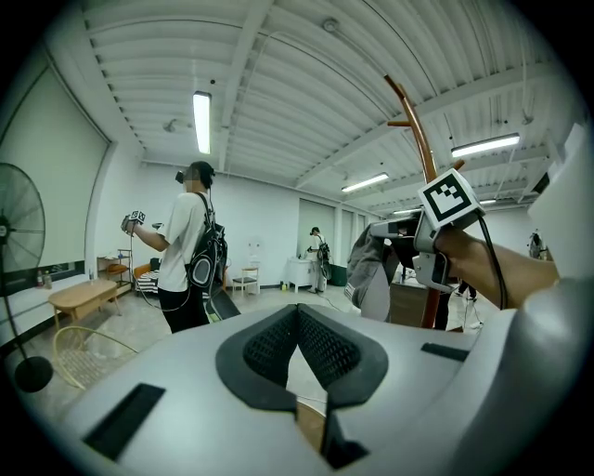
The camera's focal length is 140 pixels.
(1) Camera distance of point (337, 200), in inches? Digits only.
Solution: 213.0
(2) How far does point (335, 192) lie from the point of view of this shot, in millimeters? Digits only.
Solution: 5213
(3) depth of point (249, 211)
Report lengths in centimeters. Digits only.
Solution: 401.1
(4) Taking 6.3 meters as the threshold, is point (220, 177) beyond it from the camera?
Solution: No.
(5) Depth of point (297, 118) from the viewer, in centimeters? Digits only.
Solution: 199.2
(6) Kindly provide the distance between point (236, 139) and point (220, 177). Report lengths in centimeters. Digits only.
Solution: 145.0
